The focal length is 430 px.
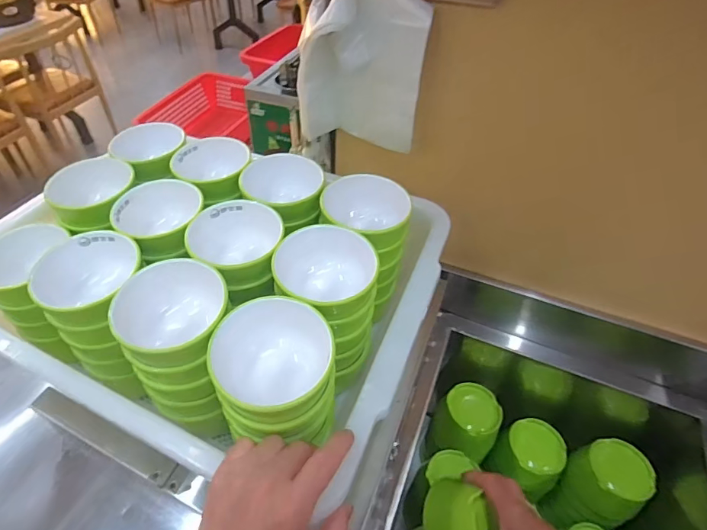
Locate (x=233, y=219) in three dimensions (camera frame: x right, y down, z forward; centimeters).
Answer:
(-14.8, -5.7, 51.2)

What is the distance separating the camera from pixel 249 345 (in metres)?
0.40

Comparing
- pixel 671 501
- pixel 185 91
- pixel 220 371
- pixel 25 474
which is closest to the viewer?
pixel 220 371

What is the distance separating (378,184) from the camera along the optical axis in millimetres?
538

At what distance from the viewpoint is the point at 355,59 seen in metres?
0.53

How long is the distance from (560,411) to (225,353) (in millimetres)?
709

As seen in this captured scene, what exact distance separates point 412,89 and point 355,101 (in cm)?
9.1

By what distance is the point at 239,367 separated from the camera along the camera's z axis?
0.39m

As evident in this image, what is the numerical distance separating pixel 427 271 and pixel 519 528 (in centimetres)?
27.9

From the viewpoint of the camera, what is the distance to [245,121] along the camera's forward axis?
40.25 inches

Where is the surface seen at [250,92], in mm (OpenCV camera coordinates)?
(-237, -392, 936)

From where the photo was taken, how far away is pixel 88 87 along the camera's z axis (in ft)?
7.06

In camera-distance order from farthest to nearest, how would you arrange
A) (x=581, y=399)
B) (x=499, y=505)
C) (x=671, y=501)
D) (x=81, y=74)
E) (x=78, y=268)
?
(x=81, y=74), (x=581, y=399), (x=671, y=501), (x=499, y=505), (x=78, y=268)

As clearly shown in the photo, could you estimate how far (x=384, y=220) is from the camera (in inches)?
21.75

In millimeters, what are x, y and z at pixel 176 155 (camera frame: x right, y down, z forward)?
(-252, -156, 577)

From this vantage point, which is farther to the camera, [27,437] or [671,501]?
[671,501]

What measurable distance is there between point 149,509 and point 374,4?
692 mm

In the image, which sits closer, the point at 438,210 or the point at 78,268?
the point at 78,268

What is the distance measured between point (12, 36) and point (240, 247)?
2196 millimetres

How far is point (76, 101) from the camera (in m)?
2.21

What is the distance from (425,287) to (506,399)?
20.67 inches

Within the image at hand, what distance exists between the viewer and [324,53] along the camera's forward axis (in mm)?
521

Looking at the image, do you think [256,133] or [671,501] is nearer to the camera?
[671,501]
